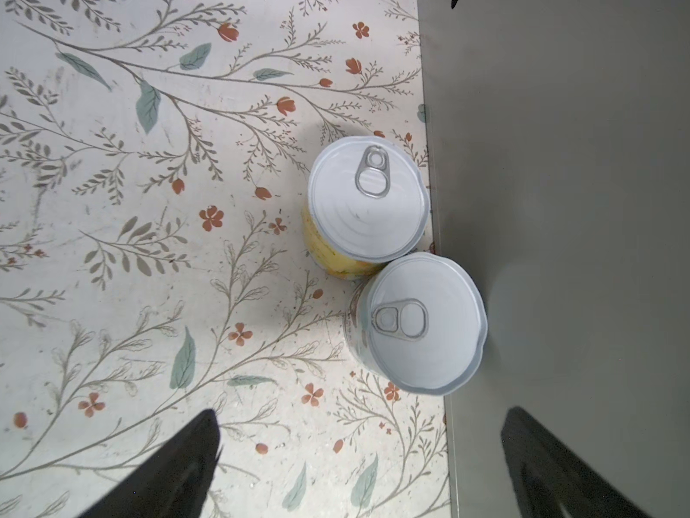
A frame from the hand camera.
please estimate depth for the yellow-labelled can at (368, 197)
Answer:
~17.2cm.
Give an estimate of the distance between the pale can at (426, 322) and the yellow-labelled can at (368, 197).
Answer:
~7.6cm.
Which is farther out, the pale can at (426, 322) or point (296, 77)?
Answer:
Point (296, 77).
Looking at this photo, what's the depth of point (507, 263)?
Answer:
~15.8cm.
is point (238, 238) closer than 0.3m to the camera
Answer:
Yes.
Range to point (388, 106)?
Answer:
~26.1cm.
